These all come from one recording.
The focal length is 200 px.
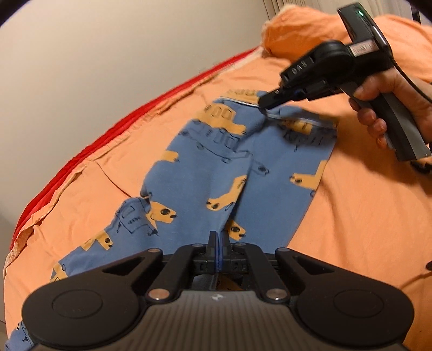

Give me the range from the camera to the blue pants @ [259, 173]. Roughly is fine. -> 224 mm
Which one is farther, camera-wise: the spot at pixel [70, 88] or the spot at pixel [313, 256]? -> The spot at pixel [70, 88]
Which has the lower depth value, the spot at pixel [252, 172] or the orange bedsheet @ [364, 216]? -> The orange bedsheet @ [364, 216]
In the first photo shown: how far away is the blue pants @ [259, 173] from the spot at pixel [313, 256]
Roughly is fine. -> 110 mm
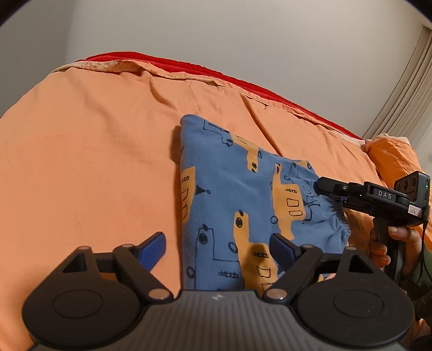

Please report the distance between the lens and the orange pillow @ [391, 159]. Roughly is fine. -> 520 mm
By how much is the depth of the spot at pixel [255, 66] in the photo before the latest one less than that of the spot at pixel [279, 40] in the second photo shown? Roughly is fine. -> 614 mm
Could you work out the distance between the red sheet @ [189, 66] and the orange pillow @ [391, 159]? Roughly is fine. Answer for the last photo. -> 754 mm
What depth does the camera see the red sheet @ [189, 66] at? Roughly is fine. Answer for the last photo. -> 522 mm
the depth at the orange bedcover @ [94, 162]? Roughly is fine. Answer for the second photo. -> 178 mm
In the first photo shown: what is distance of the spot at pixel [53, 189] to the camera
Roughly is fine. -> 409 mm
